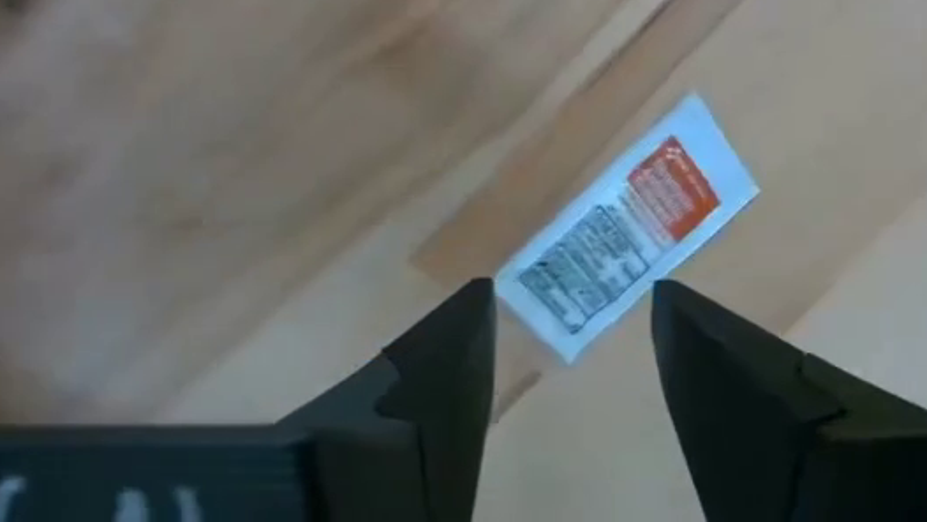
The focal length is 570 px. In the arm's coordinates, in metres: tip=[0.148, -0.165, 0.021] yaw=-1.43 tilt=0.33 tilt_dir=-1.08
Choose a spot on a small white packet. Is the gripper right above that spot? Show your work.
Small white packet: pixel (674, 189)
Where the gripper would land: (552, 277)
Offset right in the picture ≈ 0.029 m
Offset up in the picture ≈ 0.018 m
Picture right, in the arm's axes = (cos(yaw), sin(yaw)) = (cos(-1.43), sin(-1.43)) = (0.140, -0.990)
Picture up, in the arm's axes = (-sin(yaw), cos(yaw)) = (0.990, 0.140)
Move = offset right · picture right + offset up · picture up = 0.029 · (0.140, -0.990) + 0.018 · (0.990, 0.140) = (0.022, -0.026) m
New position = tip + move = (0.148, -0.165) + (0.022, -0.026) = (0.170, -0.191) m
Distance to move = √(0.022² + (-0.026)²) = 0.034 m
Lined up (within 0.02 m)? 0.034 ≥ 0.02, so no
